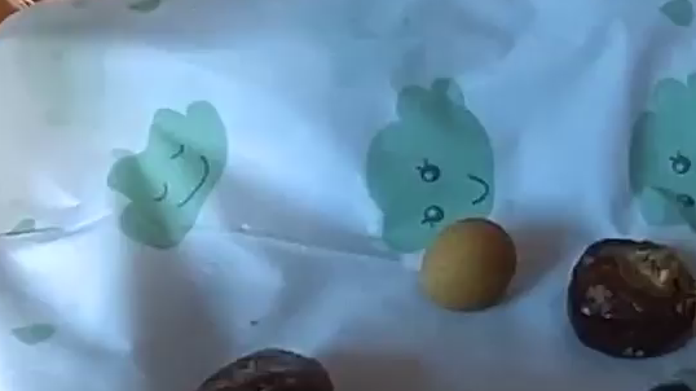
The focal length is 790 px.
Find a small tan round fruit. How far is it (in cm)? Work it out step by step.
Location: (466, 271)
Edge pixels: (454, 310), (484, 219)
Apparent size = sqrt((484 - 454)^2 + (310 - 219)^2) = 96 px
True size ≈ 2.8 cm
Depth = focal length * true size / apparent size = 790 * 2.8 / 96 = 23.0 cm
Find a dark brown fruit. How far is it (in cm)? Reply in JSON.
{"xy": [631, 299], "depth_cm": 19.9}
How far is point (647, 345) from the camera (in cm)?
19.8
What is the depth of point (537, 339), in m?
0.216
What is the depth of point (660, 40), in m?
0.261
